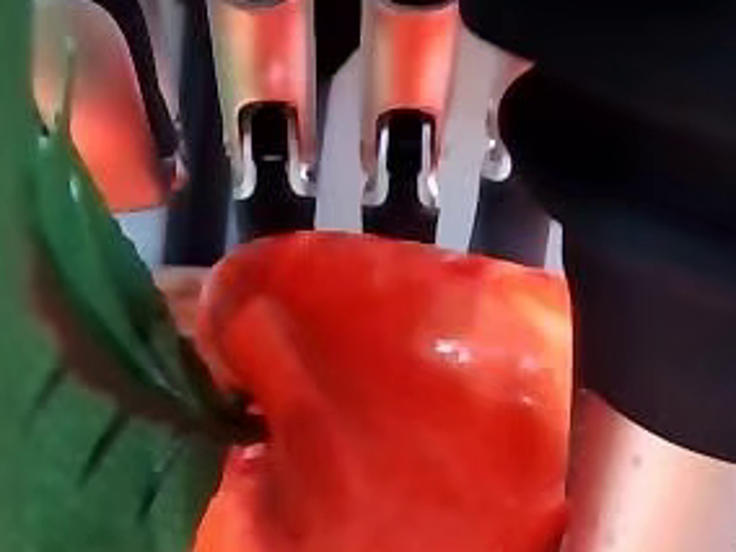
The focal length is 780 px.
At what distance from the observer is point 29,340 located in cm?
9.4

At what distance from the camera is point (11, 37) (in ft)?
0.268

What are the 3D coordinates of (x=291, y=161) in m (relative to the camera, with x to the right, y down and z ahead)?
(-0.016, -0.023, 0.165)

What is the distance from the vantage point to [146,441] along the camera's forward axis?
0.333 ft

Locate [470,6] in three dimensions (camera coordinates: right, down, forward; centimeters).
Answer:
(0.9, -2.3, 7.1)

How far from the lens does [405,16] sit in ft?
0.456

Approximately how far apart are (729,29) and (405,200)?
11.3cm

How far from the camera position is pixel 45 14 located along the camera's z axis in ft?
0.370

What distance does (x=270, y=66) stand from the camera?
151 millimetres

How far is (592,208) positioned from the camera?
0.231 ft

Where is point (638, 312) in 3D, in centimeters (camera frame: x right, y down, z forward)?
(2.6, 0.4, 7.5)

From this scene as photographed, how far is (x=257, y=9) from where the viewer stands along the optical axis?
0.142 meters

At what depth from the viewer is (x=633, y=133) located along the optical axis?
0.066 metres
